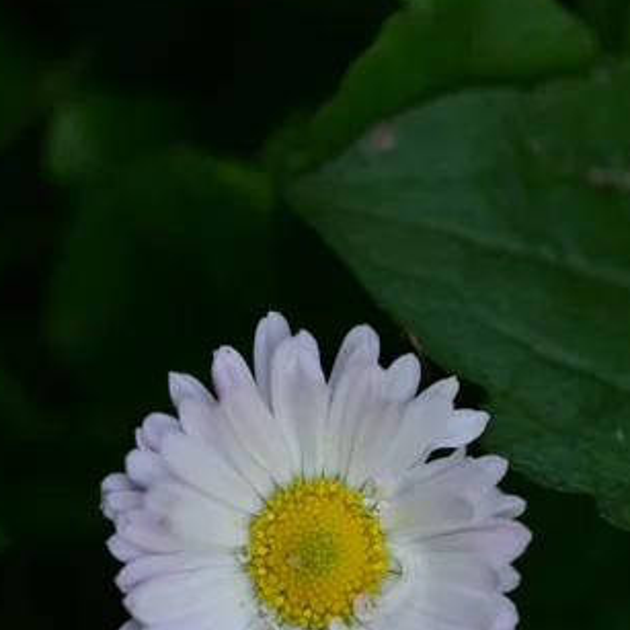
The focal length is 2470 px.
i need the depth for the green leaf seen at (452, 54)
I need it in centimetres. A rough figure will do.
Maybe 15 centimeters.

